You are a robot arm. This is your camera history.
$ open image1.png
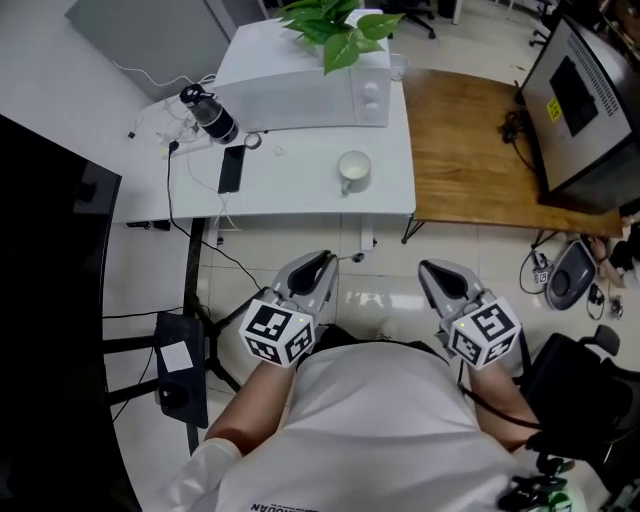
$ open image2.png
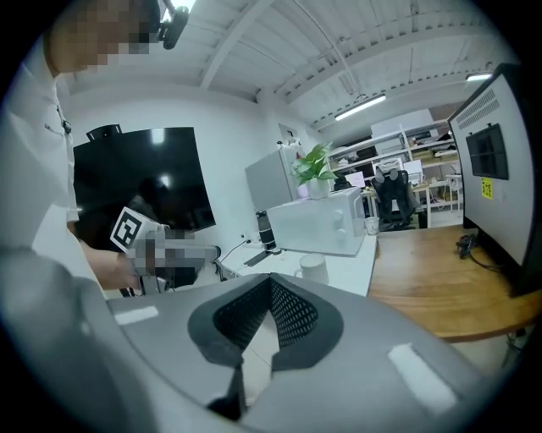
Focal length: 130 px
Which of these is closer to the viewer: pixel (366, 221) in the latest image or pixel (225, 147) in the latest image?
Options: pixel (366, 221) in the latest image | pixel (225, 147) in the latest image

pixel (366, 221) in the latest image

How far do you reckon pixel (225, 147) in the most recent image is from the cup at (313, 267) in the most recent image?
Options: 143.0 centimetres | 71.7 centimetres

143.0 centimetres

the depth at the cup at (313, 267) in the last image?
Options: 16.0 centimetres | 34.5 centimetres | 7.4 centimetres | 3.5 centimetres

34.5 centimetres

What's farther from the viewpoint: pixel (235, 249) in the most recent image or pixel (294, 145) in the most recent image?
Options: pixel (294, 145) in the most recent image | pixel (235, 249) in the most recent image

pixel (294, 145) in the most recent image

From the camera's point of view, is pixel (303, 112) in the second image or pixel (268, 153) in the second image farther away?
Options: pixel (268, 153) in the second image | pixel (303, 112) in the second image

pixel (303, 112) in the second image

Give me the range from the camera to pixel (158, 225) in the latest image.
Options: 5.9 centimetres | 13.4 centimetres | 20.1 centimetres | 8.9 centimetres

20.1 centimetres

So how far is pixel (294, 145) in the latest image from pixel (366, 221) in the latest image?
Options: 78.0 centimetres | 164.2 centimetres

164.2 centimetres

